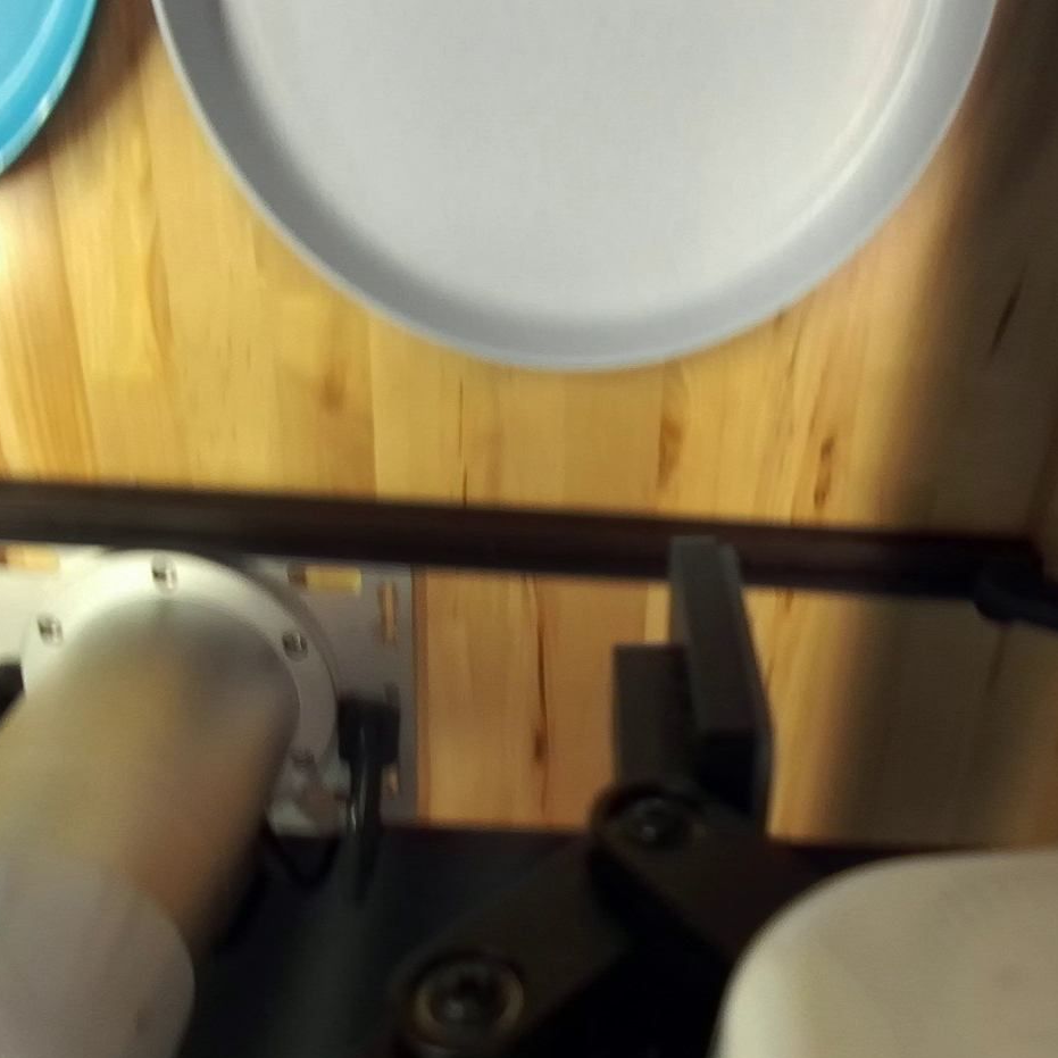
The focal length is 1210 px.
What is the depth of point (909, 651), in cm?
48.7
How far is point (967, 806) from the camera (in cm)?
52.4
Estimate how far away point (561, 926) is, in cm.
10.0
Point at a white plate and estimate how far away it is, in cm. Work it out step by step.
Position in the image: (581, 176)
Edge pixels: (243, 184), (911, 184)
Size in pixels = 911 - 243 = 668 px
Physical size ≈ 21.1 cm
Depth = focal length · physical size / size in pixels = 1210 · 21.1 / 668 = 38.2 cm
